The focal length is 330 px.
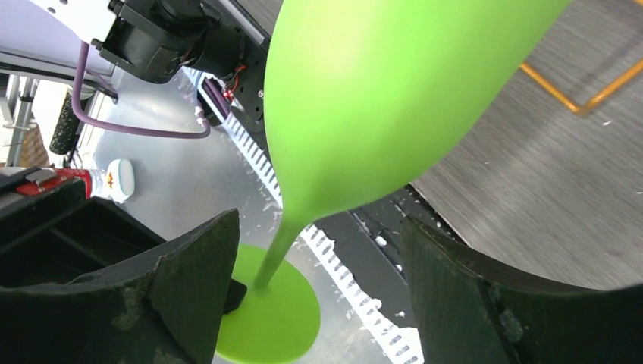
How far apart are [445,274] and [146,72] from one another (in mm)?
352

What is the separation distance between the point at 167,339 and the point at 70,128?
34.44 inches

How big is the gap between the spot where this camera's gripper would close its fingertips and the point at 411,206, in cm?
17.3

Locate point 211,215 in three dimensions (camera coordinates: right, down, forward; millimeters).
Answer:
(-159, 46, 466)

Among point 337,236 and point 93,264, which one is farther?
point 337,236

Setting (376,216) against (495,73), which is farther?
(376,216)

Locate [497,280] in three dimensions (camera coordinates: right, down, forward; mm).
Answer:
(39, 22, 73)

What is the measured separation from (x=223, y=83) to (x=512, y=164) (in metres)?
0.36

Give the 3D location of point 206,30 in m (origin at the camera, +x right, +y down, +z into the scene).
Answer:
(-0.130, -0.169, 0.361)

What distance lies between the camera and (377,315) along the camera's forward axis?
31.9 cm

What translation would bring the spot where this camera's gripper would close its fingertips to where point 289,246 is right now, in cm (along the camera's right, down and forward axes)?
(-1.3, 1.2, 0.3)

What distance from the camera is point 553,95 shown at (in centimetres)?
23.4

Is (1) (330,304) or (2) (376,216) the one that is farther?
(1) (330,304)

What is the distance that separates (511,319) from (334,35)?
0.08m

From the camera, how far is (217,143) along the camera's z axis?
0.46m

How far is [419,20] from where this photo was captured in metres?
0.08

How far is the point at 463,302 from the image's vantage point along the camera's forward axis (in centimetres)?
8.2

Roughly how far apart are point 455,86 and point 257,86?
1.132 feet

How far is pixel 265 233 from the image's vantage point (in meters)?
0.41

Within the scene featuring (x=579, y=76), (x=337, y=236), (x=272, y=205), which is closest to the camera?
(x=579, y=76)

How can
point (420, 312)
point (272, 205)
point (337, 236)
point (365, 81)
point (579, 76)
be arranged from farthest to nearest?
point (272, 205), point (337, 236), point (579, 76), point (420, 312), point (365, 81)

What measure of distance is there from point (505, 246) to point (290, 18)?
0.796 feet

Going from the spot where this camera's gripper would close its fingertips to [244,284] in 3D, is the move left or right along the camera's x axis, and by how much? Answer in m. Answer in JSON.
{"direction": "left", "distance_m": 0.035}

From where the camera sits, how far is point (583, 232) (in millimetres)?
229

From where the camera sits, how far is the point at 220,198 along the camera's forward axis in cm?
45.5

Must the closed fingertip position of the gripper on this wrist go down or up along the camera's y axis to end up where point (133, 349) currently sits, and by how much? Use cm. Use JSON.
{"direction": "down", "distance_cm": 1.8}

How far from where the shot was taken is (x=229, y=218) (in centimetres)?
13.6
